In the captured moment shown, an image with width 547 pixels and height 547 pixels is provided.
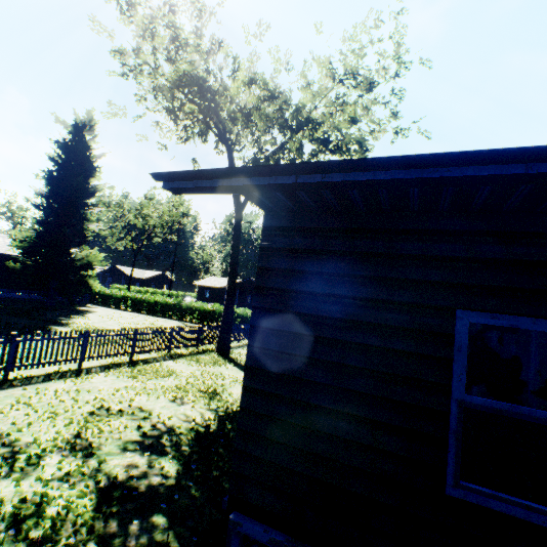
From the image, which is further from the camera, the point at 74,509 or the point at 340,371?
the point at 74,509

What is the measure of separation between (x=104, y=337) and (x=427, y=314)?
13.0m

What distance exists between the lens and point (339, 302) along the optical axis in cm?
355

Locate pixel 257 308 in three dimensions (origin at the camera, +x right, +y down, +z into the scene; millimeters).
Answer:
(-196, 411, 3899)

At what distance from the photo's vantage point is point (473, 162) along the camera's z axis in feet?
6.82

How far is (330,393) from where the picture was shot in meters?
3.48

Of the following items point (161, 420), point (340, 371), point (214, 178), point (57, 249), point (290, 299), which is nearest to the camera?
point (214, 178)

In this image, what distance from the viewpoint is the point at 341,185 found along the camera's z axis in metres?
2.51

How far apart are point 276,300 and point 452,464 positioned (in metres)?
2.19

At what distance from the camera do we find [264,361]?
149 inches

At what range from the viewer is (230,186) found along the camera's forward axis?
9.25 ft

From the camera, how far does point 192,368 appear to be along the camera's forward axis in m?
14.4

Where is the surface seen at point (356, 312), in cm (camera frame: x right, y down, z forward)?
(86, 40, 347)

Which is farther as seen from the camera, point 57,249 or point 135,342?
point 57,249

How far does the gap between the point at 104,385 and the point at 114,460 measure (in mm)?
4795

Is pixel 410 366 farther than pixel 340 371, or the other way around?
pixel 340 371

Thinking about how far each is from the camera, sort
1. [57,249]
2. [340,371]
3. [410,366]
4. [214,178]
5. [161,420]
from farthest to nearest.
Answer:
[57,249], [161,420], [340,371], [410,366], [214,178]

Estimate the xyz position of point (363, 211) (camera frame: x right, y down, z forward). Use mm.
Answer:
(956, -673, 3558)

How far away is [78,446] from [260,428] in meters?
5.10

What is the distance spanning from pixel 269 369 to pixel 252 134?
23.1m

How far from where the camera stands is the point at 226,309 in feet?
60.1

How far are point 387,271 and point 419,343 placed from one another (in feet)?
2.42

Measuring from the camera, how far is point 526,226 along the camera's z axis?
9.87 feet
